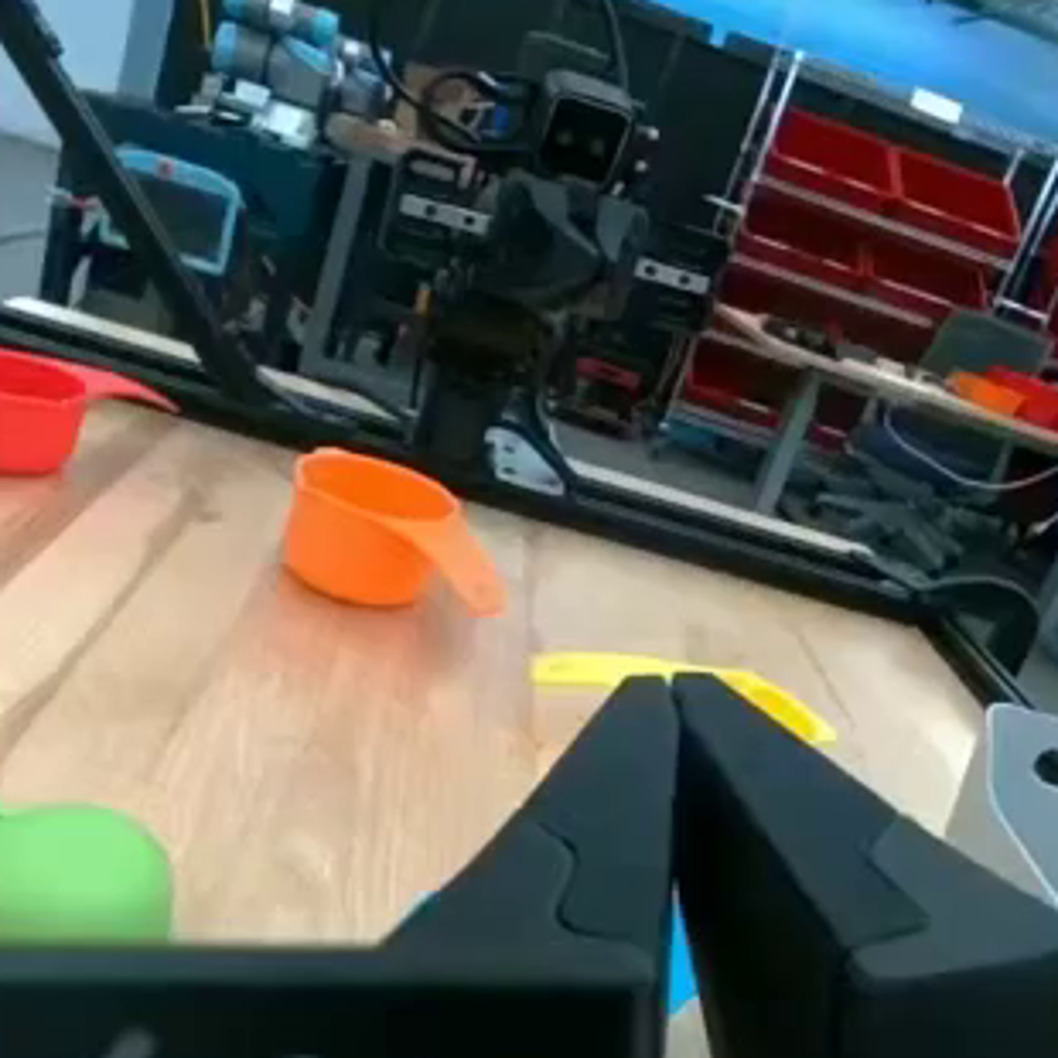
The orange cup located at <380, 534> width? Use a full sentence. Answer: The real width of the orange cup located at <380, 534> is roughly 91 mm.
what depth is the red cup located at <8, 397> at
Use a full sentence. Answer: The camera sees the red cup located at <8, 397> at a depth of 534 mm.
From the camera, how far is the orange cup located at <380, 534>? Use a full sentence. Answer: The orange cup located at <380, 534> appears at a camera distance of 521 mm.
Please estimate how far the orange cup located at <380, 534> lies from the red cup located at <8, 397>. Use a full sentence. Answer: The 3D distance between the orange cup located at <380, 534> and the red cup located at <8, 397> comes to 196 mm.
